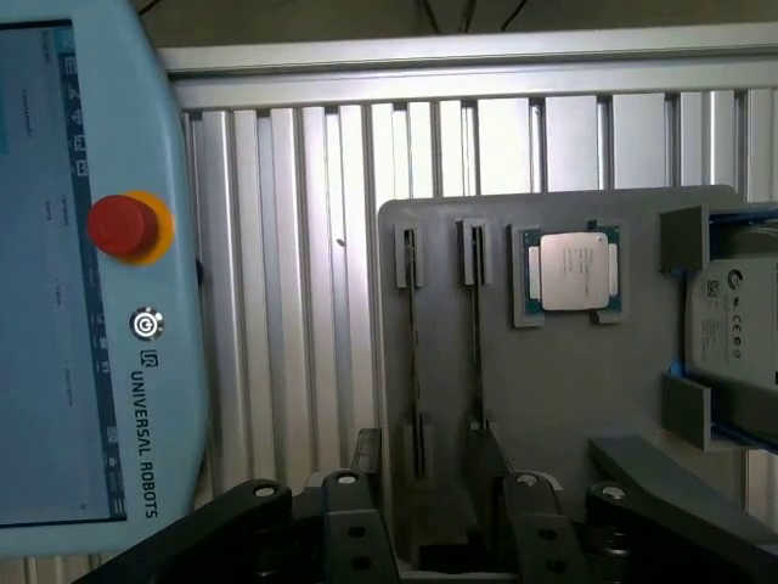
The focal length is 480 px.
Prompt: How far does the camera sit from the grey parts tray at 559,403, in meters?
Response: 0.279

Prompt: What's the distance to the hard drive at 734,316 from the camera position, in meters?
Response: 0.231

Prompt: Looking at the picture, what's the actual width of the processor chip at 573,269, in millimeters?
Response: 40

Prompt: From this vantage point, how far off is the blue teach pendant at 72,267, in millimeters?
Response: 249

